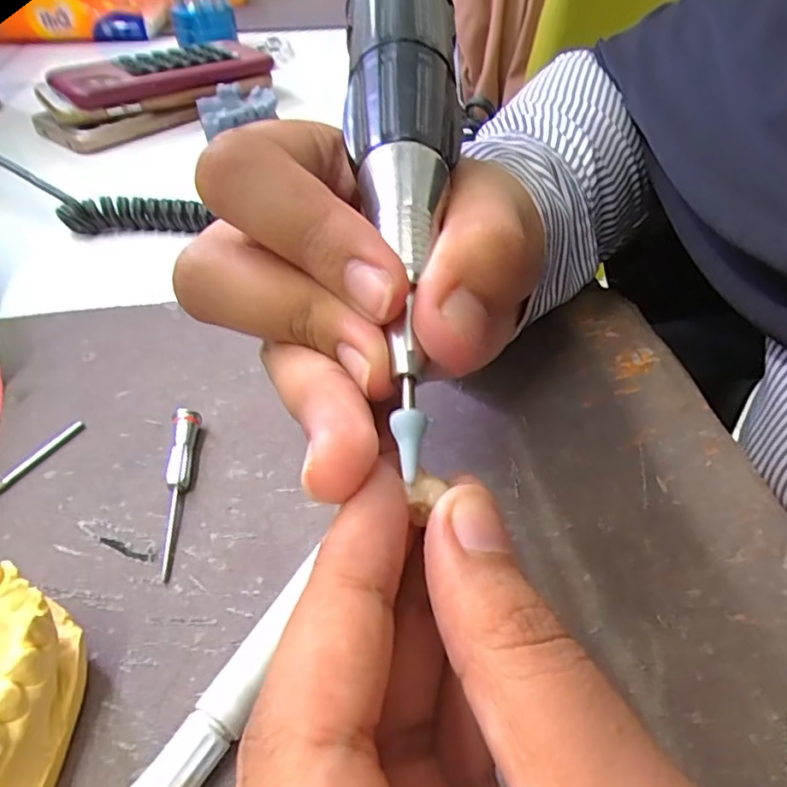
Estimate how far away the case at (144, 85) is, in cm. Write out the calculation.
Endpoints: (57, 93), (268, 55)
True span ≈ 15.9 cm
Span in pixels = √((268 − 57)² + (93 − 55)²) = 214 px
Focal length ≈ 590 px
Depth = focal length × true span / span in pixels = 590 × 15.9 / 214 = 43.8 cm
